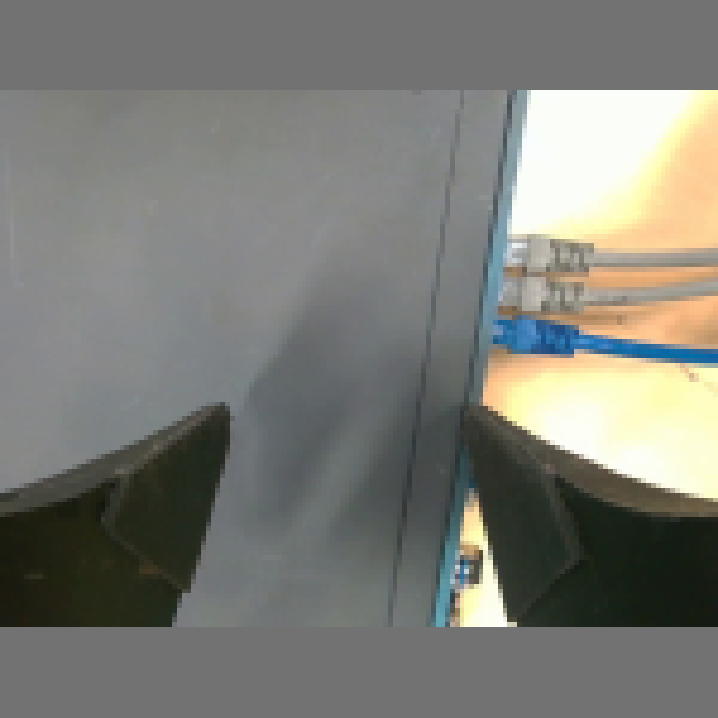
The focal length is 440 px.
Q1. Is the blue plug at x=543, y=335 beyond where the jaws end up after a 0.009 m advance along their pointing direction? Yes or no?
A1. Yes.

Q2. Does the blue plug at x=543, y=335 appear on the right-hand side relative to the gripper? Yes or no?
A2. Yes.

